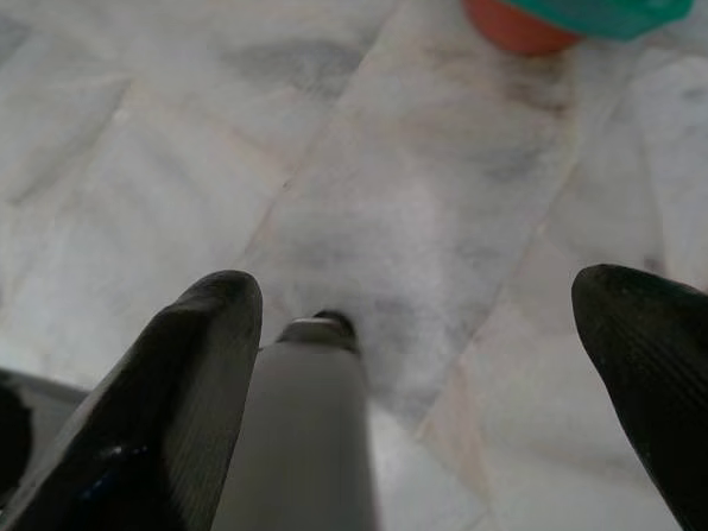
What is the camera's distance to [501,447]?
0.617 metres

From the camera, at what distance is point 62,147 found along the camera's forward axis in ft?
2.277

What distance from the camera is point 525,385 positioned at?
617mm

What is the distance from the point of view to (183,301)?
8.3 cm

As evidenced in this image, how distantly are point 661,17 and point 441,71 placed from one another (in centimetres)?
27.6

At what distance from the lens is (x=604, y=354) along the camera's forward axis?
8.9 cm

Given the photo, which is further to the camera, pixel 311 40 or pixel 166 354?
pixel 311 40

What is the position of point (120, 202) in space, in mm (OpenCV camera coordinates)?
(-329, -89, 678)

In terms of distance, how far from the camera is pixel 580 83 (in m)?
0.636

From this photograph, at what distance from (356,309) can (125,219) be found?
350 mm

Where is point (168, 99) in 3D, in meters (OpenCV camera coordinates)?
(-0.266, -0.238, 0.683)

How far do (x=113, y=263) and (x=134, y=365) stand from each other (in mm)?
682

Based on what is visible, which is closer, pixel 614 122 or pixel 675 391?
pixel 675 391

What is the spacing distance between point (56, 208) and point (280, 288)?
1.140 ft

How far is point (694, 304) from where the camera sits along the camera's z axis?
0.230 ft

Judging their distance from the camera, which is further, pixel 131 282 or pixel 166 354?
pixel 131 282

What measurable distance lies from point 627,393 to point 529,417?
1.930ft

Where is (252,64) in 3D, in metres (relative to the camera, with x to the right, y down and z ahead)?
(-0.144, -0.284, 0.674)

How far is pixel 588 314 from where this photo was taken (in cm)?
9.4

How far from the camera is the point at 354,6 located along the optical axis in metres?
0.668

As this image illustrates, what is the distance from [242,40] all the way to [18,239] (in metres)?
0.428
